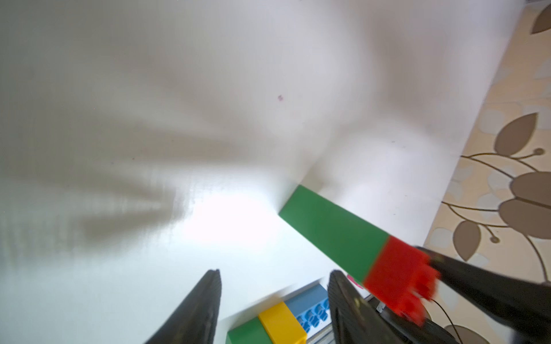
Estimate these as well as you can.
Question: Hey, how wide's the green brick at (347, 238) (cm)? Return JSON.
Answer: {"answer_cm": 3.1}

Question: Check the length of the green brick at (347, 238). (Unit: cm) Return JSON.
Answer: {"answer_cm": 7.2}

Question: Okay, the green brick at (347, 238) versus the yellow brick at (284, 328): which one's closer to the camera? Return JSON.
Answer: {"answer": "green brick"}

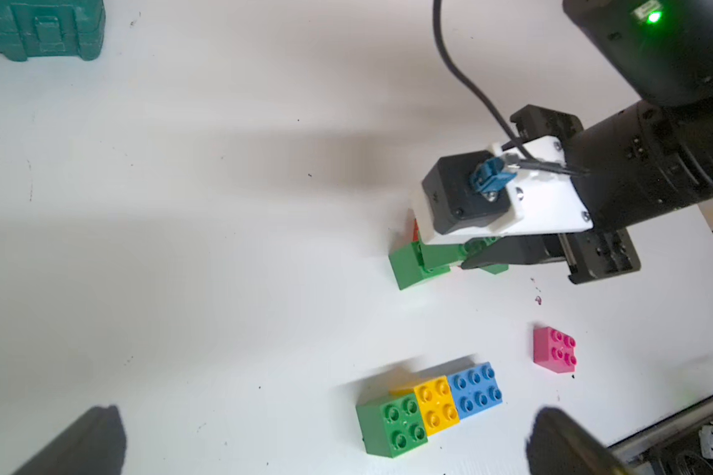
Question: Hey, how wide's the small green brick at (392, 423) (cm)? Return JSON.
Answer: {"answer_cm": 4.5}

